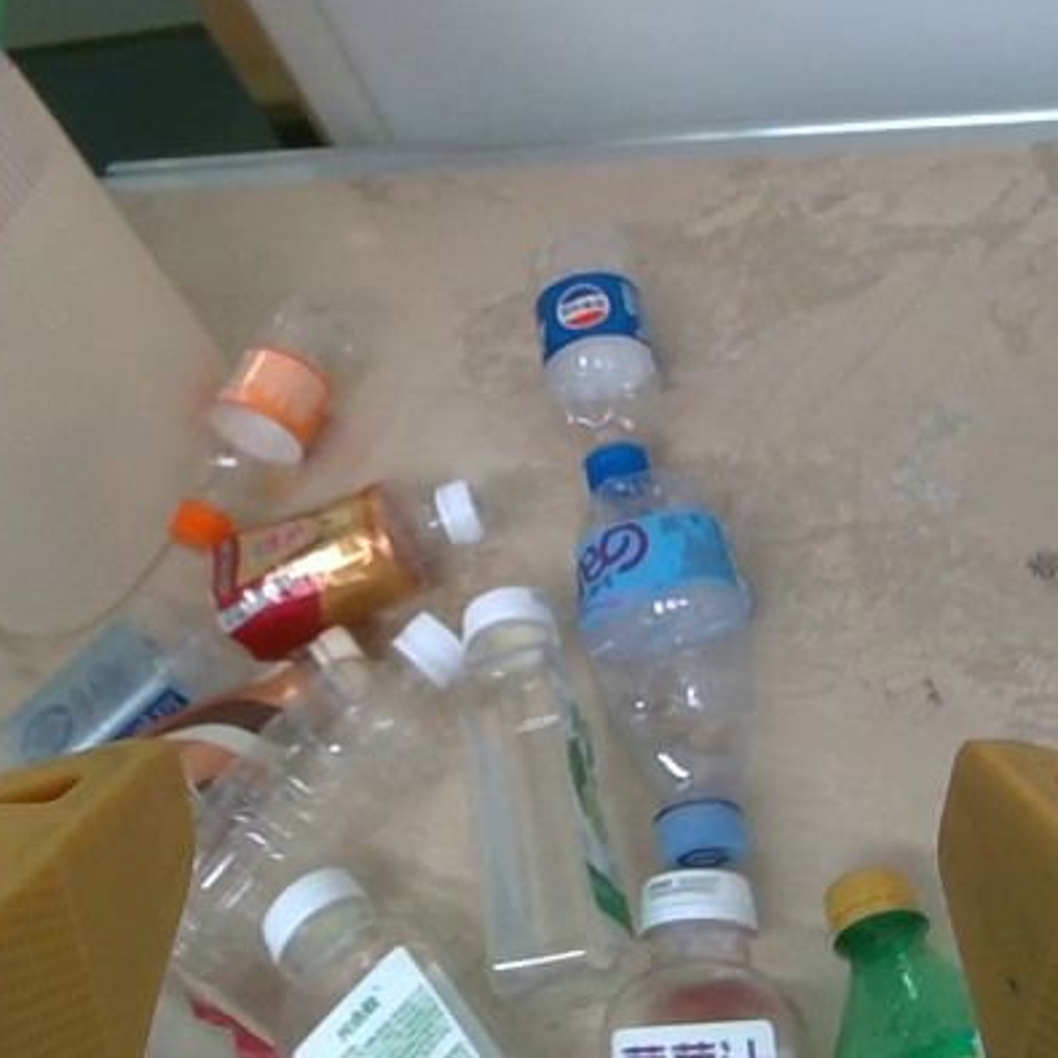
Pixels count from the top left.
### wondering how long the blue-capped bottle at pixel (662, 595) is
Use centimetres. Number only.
16

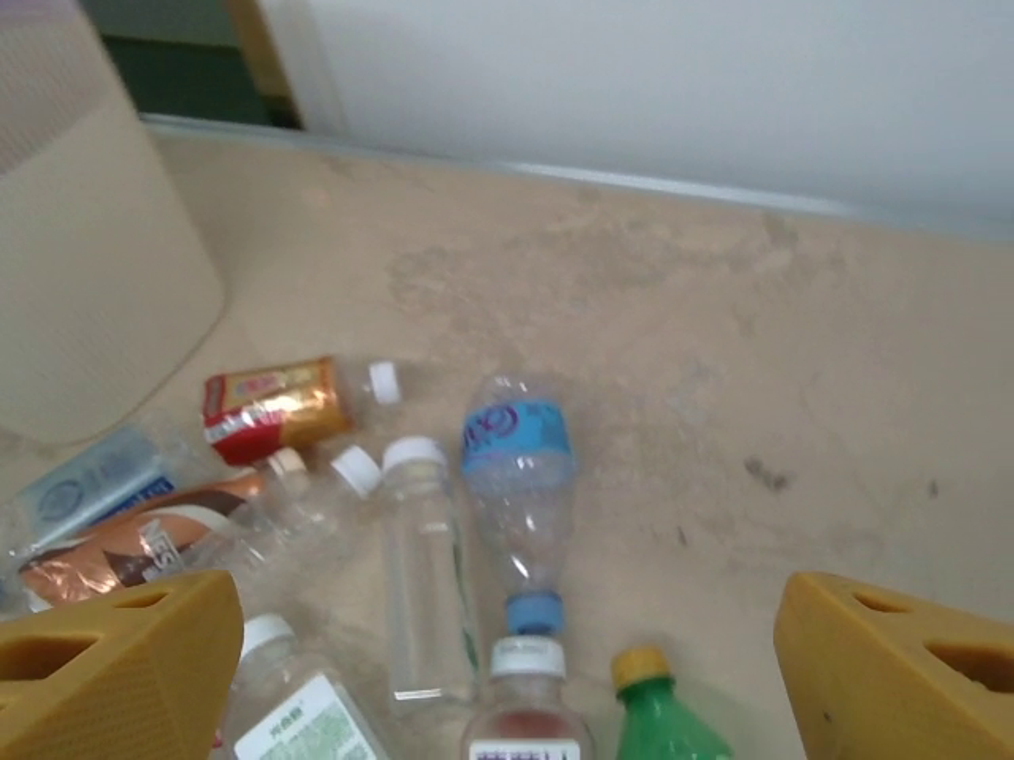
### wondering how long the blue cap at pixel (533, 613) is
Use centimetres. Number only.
3

